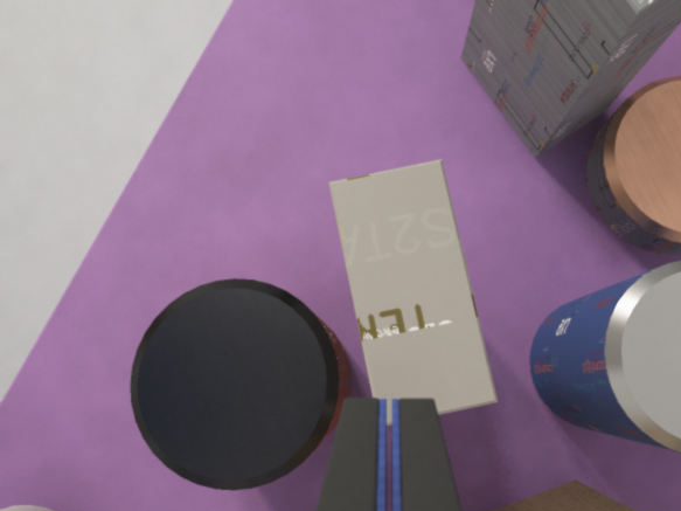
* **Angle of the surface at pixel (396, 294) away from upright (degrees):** 90°
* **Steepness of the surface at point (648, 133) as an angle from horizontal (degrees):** 0°
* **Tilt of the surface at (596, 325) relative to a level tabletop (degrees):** 90°
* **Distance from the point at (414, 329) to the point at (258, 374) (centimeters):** 7cm
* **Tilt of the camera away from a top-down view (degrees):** 11°
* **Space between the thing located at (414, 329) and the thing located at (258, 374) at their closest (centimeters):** 1cm
